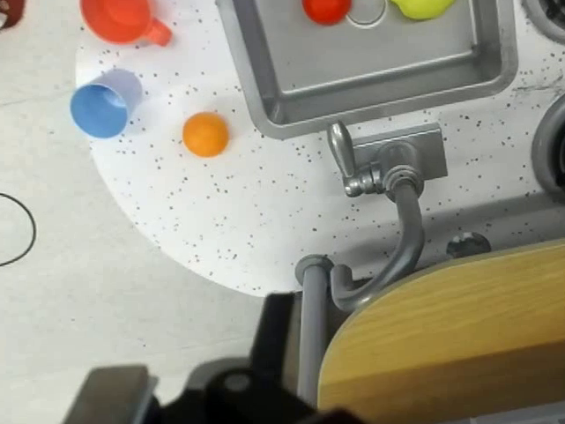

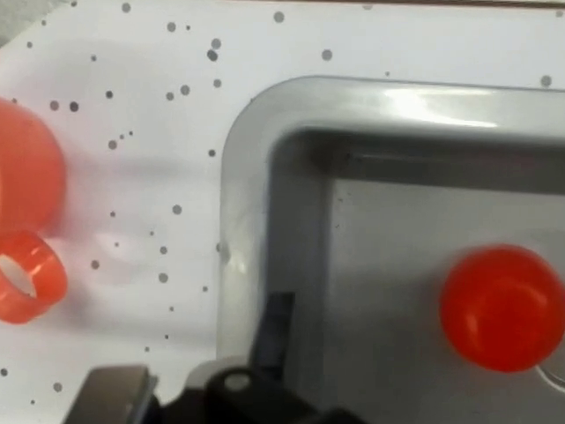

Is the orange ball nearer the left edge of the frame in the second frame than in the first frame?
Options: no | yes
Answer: no
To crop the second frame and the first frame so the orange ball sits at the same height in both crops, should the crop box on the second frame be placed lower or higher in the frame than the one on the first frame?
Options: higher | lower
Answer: lower
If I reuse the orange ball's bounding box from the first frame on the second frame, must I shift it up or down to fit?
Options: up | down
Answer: down
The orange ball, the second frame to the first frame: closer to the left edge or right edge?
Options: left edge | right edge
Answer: left edge
